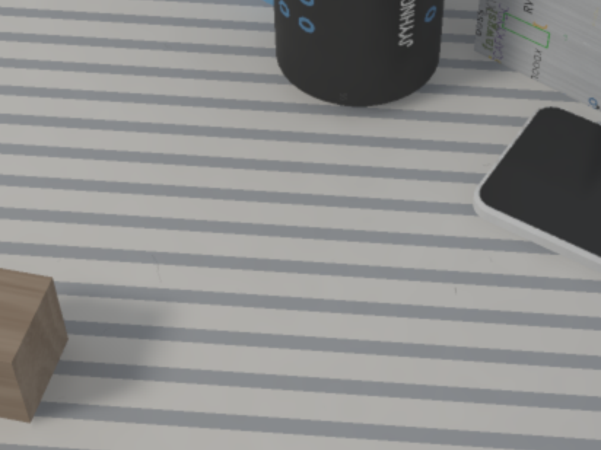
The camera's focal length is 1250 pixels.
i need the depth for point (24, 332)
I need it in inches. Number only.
17.3
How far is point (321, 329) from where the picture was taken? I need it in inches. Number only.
19.0
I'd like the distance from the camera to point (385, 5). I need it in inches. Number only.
20.2
